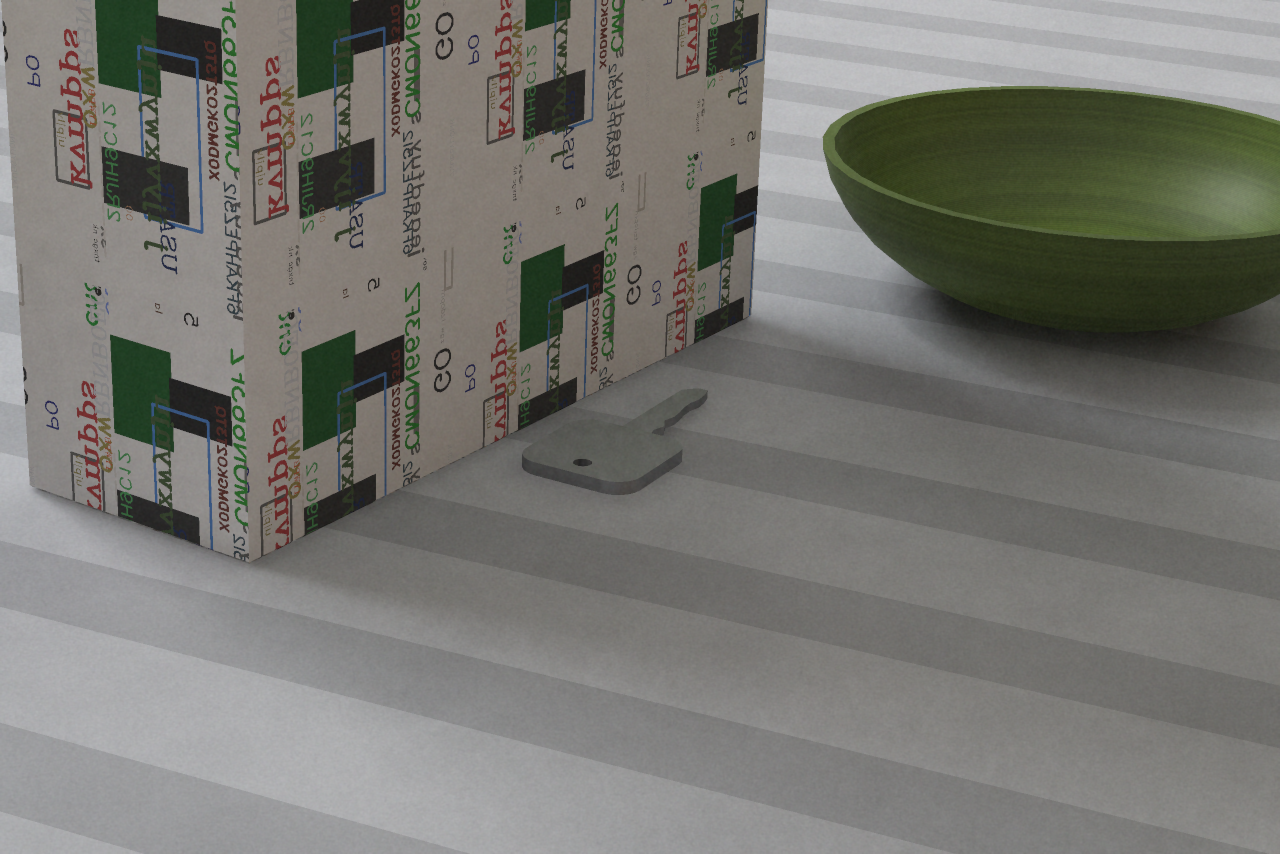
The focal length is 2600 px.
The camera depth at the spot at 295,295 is 48.6 centimeters.
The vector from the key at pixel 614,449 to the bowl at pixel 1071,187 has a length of 21.0 centimeters.
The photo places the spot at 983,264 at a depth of 60.1 centimeters.
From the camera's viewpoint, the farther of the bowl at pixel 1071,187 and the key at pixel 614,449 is the bowl.
